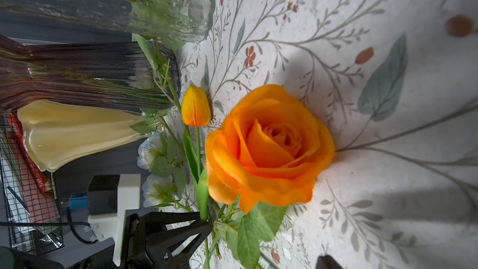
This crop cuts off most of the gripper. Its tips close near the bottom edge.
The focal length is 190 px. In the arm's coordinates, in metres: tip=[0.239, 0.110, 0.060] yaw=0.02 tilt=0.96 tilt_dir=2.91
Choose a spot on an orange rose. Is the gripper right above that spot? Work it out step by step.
Orange rose: at (269, 147)
Spot straight below the gripper: (324, 223)
Gap right in the image ≈ -0.008 m
Gap up in the image ≈ 0.051 m
Image right, in the arm's axes = (cos(yaw), sin(yaw)) = (cos(0.02), sin(0.02)) = (1.000, 0.020)
Image up, in the arm's axes = (-sin(yaw), cos(yaw)) = (-0.020, 1.000)
Move = gap right × image right + gap up × image up = -0.008 × (1.000, 0.020) + 0.051 × (-0.020, 1.000) = (-0.009, 0.051) m
Goal = tip + move = (0.239, 0.110) + (-0.009, 0.051) = (0.230, 0.161) m
Length of the move = √((-0.009)² + 0.051²) = 0.052 m
Lined up (within 0.02 m)? 0.052 ≥ 0.02, so no
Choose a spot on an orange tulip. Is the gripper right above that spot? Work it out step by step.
Orange tulip: at (195, 110)
Spot straight below the gripper: (324, 223)
Gap right in the image ≈ -0.159 m
Gap up in the image ≈ 0.062 m
Image right, in the arm's axes = (cos(yaw), sin(yaw)) = (cos(0.02), sin(0.02)) = (1.000, 0.020)
Image up, in the arm's axes = (-sin(yaw), cos(yaw)) = (-0.020, 1.000)
Move = gap right × image right + gap up × image up = -0.159 × (1.000, 0.020) + 0.062 × (-0.020, 1.000) = (-0.160, 0.059) m
Goal = tip + move = (0.239, 0.110) + (-0.160, 0.059) = (0.079, 0.169) m
Length of the move = √((-0.160)² + 0.059²) = 0.171 m
Lined up (within 0.02 m)? 0.171 ≥ 0.02, so no
